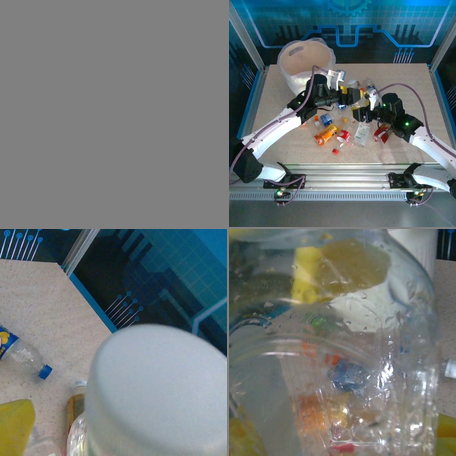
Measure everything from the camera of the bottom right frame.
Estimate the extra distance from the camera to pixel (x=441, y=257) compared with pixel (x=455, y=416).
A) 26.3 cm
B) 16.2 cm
A

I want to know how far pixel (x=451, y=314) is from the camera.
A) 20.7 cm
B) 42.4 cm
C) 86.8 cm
B

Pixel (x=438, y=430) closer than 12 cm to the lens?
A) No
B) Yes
B

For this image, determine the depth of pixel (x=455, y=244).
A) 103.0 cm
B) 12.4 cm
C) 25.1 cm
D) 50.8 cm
D

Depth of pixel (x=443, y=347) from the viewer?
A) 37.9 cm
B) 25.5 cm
A

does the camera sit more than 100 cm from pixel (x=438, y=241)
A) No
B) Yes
A

